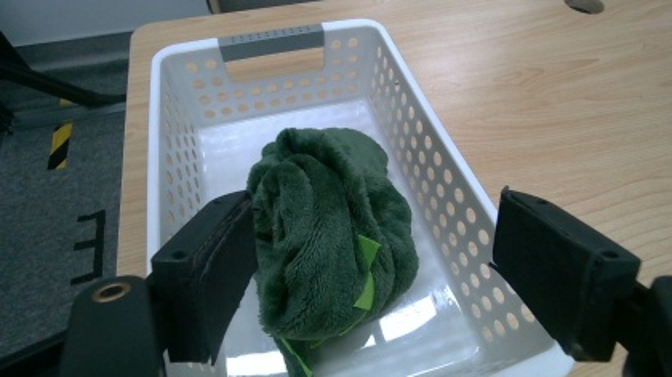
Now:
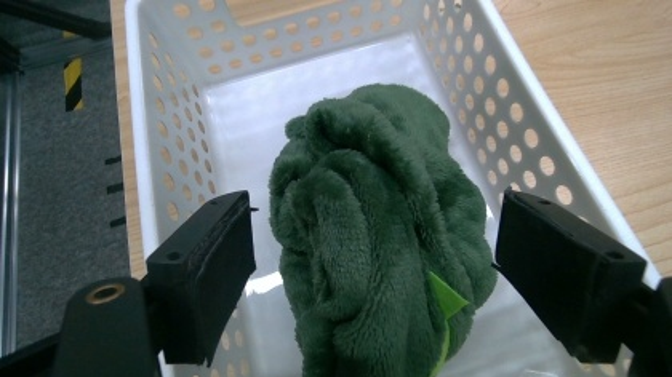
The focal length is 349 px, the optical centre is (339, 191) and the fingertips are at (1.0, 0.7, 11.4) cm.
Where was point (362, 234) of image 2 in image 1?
[308, 194]
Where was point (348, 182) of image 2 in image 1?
[302, 168]
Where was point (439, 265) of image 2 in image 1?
[365, 232]
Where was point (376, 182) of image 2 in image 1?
[322, 169]
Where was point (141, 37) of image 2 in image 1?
[161, 83]
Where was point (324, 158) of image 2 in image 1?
[286, 159]
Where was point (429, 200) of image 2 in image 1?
[359, 185]
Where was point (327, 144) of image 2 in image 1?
[290, 153]
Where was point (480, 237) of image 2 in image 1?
[405, 231]
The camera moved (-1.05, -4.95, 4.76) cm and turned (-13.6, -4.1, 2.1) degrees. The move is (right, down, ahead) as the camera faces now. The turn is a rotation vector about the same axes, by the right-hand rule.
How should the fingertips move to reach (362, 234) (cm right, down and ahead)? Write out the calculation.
In image 1: (308, 194)
Lens distortion: small
Without the rotation = (308, 194) rotated by (13.6, 4.1, -2.1) degrees = (331, 111)
Shift in y = 111 - 234 = -123 px
Pixels from centre = 111 - 191 = -80 px
Depth = (focal length * move down - pixels from centre * move ahead) / shift = (349 * (-4.95) - (-80) * 4.76) / (-123) = (-1727.55 - (-380.8)) / (-123) = -1346.75 / (-123) = 10.9 cm
Right of the camera = (x - centre x) * depth / focal length = (362 - 339) * 10.9 / 349 = 0.7 cm
Down from the camera = (y - centre y) * depth / focal length = (234 - 191) * 10.9 / 349 = 1.3 cm
From the fingertips = (right, down, depth) - fingertips = (0.7, 1.3, 10.9) - (1.0, 0.7, 11.4) = (-0.3, 0.6, -0.5) cm
Between the fingers? yes
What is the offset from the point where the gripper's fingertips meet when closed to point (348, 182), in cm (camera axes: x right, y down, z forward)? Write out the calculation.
In image 1: (302, 168)
Lens distortion: small
Without the rotation = (302, 168) rotated by (13.6, 4.1, -2.1) degrees = (324, 83)
Shift in y = 83 - 182 = -99 px
Pixels from centre = 83 - 191 = -108 px
Depth = (focal length * move down - pixels from centre * move ahead) / shift = (349 * (-4.95) - (-108) * 4.76) / (-99) = (-1727.55 - (-514.08)) / (-99) = -1213.47 / (-99) = 12.3 cm
Right of the camera = (x - centre x) * depth / focal length = (348 - 339) * 12.3 / 349 = 0.3 cm
Down from the camera = (y - centre y) * depth / focal length = (182 - 191) * 12.3 / 349 = -0.3 cm
From the fingertips = (right, down, depth) - fingertips = (0.3, -0.3, 12.3) - (1.0, 0.7, 11.4) = (-0.7, -1.0, 0.9) cm
Between the fingers? maybe
